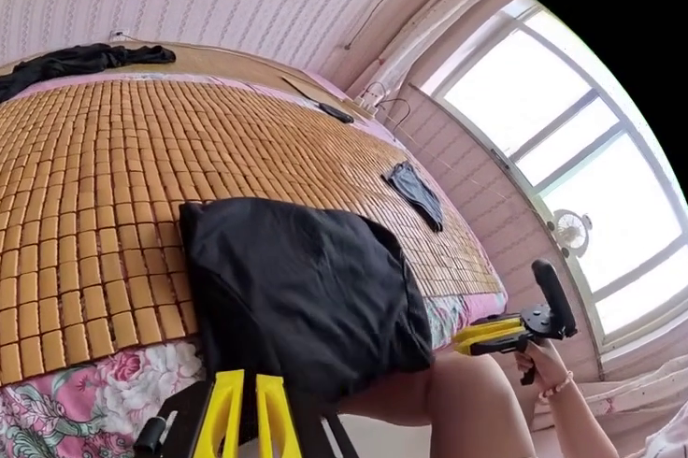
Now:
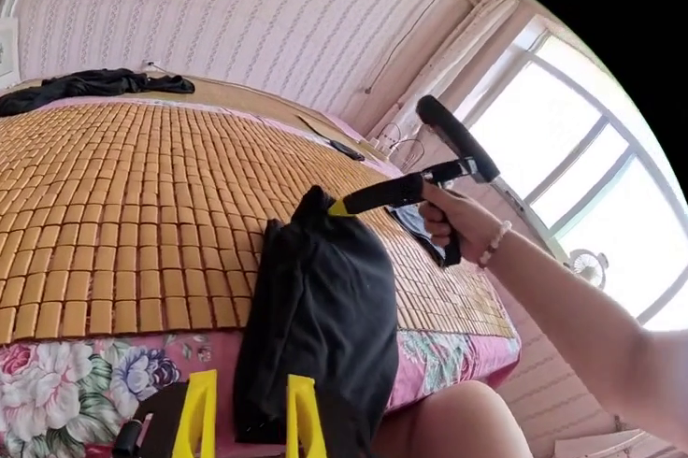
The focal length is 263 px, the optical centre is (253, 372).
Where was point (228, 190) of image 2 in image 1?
[252, 175]
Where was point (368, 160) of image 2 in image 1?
[357, 121]
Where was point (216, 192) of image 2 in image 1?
[243, 178]
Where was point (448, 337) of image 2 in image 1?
[445, 300]
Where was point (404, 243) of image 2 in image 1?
[402, 212]
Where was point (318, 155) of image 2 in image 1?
[314, 123]
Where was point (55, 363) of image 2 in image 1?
[164, 365]
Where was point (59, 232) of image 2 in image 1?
[115, 234]
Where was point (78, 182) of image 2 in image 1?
[110, 177]
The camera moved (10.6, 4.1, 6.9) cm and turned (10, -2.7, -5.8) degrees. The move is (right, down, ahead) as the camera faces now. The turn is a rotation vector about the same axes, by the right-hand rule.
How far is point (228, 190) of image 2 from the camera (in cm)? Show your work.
In image 1: (252, 175)
Lens distortion: too large to triangulate
Estimated depth ≈ 43.7 cm
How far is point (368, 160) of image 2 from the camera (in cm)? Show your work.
In image 1: (357, 121)
Lens distortion: too large to triangulate
Estimated depth ≈ 106.5 cm
